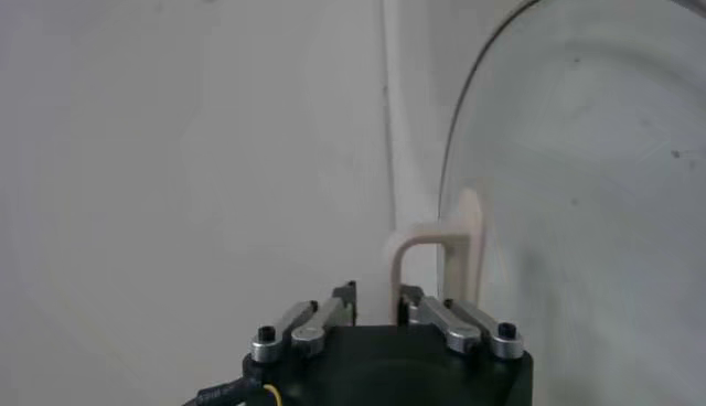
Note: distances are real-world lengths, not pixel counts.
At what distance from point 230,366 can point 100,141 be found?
0.422 meters

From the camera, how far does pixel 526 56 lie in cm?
20.3

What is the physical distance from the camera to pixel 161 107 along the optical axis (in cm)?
52.8

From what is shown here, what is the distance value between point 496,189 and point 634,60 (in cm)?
12.4

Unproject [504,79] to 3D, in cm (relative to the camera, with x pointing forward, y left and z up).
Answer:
(22.7, -9.3, 8.0)

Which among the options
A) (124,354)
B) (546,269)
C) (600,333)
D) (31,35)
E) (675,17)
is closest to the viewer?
(675,17)

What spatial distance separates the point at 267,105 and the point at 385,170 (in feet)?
0.687

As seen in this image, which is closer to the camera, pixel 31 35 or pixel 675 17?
pixel 675 17

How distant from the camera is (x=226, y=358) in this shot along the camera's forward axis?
632 millimetres

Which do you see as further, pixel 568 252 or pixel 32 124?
pixel 32 124

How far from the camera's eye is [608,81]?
0.150 m

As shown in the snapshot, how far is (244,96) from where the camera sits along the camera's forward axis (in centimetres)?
54.0

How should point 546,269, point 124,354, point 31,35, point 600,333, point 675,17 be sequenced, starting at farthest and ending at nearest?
point 124,354, point 31,35, point 546,269, point 600,333, point 675,17

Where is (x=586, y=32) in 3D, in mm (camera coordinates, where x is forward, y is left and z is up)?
(159, -102, 77)

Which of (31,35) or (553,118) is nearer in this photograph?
(553,118)

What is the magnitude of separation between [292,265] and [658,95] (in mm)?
543

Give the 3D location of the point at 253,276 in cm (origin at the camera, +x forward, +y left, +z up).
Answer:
(60.4, 17.2, -11.7)

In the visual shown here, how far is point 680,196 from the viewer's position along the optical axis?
4.96 inches

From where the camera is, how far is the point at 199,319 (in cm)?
60.9

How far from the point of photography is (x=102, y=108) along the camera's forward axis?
1.698 ft

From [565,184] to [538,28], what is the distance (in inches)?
3.30

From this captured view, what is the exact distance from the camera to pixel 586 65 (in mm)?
161

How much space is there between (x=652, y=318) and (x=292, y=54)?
521 mm
